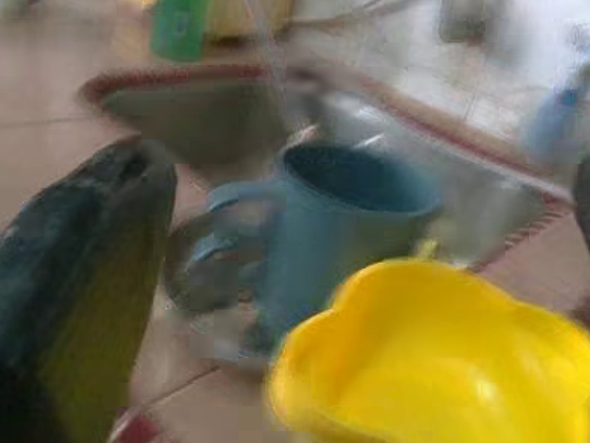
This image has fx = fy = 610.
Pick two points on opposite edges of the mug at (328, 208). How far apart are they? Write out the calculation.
Physical size ≈ 11.6 cm
Endpoints: (219, 285), (398, 160)
Size in pixels = √((398 - 219)² + (285 - 160)²) = 218 px
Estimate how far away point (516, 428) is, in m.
0.258
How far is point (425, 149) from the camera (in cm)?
70.4
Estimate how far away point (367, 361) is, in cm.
26.9
